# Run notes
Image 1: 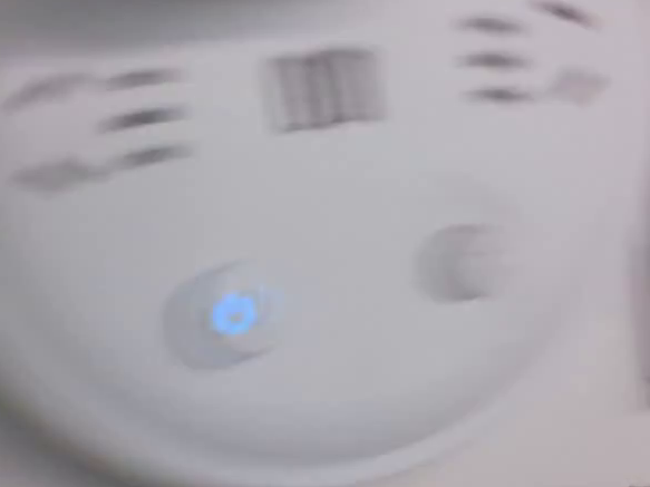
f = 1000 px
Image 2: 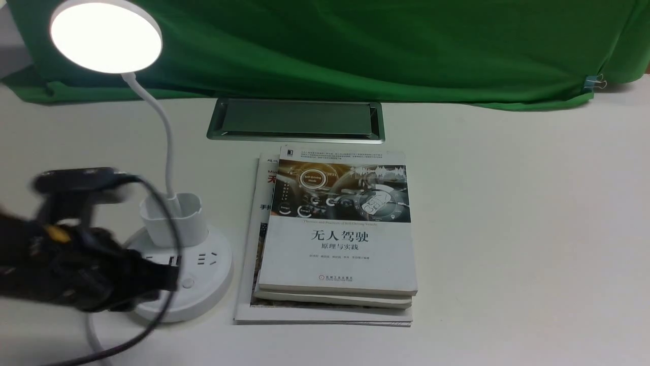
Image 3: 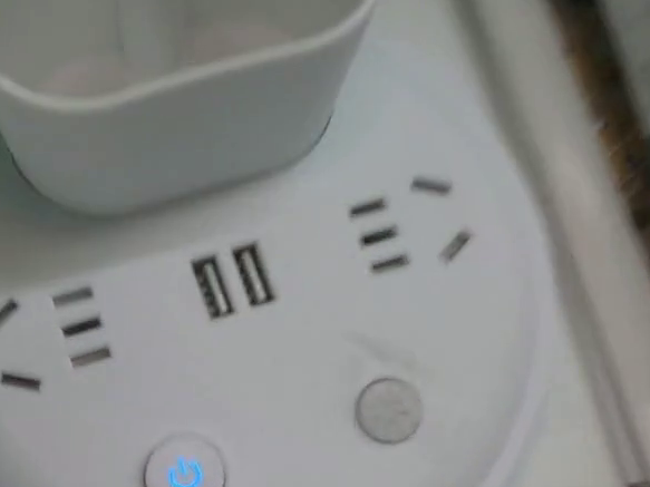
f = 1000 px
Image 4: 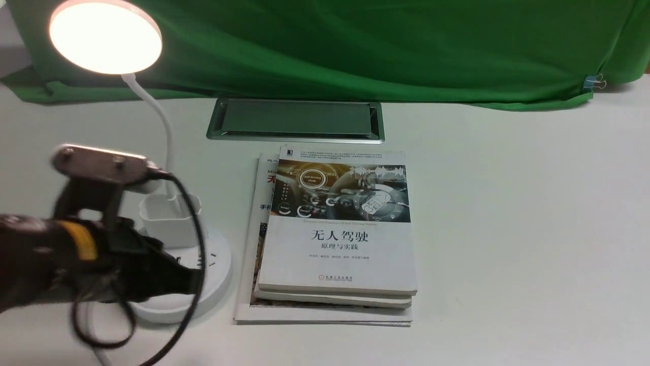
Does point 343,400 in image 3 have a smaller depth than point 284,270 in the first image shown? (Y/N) N
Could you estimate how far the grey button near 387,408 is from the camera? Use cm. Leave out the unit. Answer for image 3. 20.6
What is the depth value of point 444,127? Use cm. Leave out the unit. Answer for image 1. 19.1
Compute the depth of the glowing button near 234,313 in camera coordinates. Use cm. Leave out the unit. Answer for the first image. 17.3
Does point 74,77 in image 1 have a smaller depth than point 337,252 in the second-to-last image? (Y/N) Y
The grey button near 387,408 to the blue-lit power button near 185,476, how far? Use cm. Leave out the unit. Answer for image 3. 4.4
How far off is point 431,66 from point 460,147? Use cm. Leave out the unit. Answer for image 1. 1.6
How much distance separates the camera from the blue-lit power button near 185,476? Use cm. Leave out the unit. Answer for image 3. 19.5
